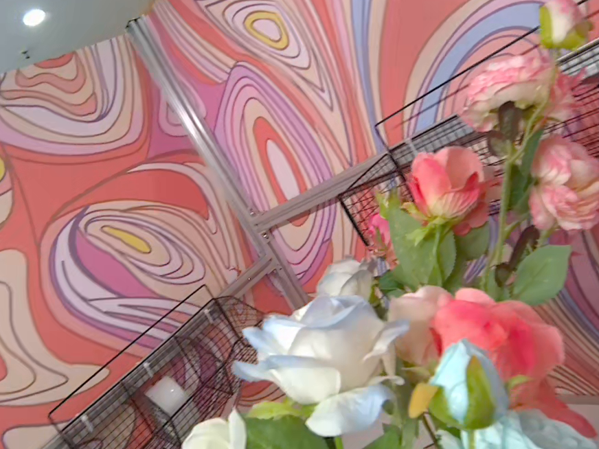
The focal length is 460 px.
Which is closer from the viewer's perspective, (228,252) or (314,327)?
(314,327)

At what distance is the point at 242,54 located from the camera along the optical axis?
0.90 m

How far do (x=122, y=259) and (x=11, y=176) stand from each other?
235mm

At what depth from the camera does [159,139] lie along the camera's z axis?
0.99 metres

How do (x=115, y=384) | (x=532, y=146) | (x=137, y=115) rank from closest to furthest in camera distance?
(x=532, y=146)
(x=115, y=384)
(x=137, y=115)

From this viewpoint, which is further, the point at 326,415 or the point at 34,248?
the point at 34,248

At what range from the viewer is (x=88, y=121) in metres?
0.91

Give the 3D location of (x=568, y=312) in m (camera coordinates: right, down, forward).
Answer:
(0.409, 0.127, 0.714)

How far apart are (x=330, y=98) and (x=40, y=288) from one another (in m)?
0.59

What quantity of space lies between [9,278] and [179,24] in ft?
1.87

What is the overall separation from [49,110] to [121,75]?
17.2cm

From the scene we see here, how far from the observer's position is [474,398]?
176mm

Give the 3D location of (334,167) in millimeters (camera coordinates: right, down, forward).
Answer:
(62, -101, 881)

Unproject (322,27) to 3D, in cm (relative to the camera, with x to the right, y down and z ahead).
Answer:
(3.5, -30.4, 76.9)

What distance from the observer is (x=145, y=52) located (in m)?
1.01

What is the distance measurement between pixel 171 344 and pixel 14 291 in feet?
0.92

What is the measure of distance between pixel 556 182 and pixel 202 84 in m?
0.82

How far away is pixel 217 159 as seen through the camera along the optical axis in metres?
1.05

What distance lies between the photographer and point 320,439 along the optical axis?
25.7 cm

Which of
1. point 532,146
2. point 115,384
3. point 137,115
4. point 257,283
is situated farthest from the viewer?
point 257,283

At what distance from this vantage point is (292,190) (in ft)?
3.20

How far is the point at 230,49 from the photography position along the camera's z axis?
91.3 cm

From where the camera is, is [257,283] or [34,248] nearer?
[34,248]
